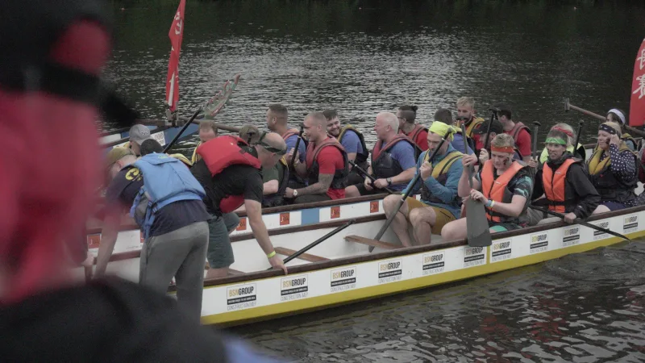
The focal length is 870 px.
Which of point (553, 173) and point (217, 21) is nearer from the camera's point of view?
point (553, 173)

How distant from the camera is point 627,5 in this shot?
46844 millimetres

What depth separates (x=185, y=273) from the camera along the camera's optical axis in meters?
6.06

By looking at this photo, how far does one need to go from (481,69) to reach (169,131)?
15014mm

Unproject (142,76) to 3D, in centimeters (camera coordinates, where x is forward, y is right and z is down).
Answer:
(2414, -500, -292)

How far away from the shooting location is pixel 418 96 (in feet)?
76.5

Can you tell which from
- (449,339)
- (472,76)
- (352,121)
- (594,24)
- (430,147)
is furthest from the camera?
(594,24)

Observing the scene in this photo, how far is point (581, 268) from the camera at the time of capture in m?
9.67

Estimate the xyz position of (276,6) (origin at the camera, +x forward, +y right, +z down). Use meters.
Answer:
(46.53, -2.44, -9.38)

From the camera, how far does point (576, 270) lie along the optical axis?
959 centimetres

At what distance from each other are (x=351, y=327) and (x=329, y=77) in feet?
61.5

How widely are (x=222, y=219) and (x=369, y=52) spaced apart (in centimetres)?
2577

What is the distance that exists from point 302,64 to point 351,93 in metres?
5.24

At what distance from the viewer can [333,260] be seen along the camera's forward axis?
8.10 metres

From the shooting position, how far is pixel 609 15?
4275 centimetres

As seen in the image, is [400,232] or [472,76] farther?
[472,76]

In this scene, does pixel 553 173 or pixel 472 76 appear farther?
pixel 472 76

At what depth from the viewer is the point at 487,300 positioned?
8.83 meters

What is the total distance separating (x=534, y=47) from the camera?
3266cm

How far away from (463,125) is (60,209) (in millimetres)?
8549

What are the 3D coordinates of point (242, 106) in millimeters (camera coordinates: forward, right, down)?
(21500, -1983, -1844)

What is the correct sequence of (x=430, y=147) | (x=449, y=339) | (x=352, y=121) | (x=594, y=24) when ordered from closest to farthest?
(x=449, y=339)
(x=430, y=147)
(x=352, y=121)
(x=594, y=24)

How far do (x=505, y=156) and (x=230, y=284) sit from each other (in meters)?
3.21
